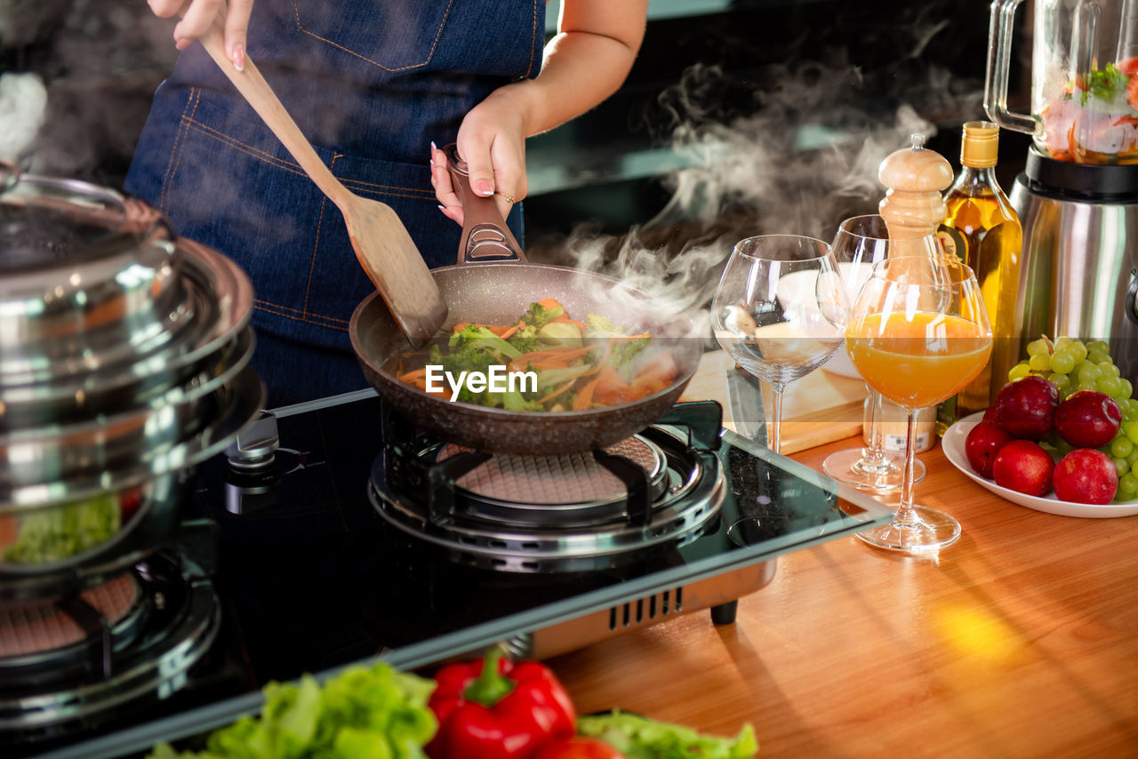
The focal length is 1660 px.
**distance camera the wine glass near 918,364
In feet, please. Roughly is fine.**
4 ft

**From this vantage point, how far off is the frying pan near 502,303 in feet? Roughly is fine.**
4 ft

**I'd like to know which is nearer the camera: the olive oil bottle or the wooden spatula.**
the wooden spatula

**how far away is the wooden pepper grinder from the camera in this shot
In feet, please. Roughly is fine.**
5 ft

